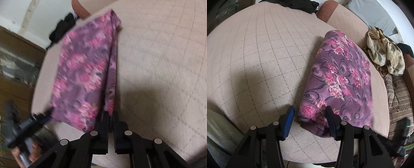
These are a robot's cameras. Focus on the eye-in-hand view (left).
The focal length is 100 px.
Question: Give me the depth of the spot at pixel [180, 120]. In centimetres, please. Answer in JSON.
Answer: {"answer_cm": 8.7}

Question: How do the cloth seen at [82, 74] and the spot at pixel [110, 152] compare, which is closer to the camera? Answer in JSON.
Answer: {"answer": "spot at pixel [110, 152]"}

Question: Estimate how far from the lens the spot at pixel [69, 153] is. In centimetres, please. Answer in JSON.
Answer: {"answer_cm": 5.6}

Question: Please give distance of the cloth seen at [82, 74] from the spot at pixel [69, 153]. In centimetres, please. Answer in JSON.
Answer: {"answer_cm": 14.9}

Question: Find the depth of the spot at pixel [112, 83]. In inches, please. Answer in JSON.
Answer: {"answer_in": 6.0}

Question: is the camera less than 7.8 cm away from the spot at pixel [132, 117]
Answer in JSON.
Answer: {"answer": false}

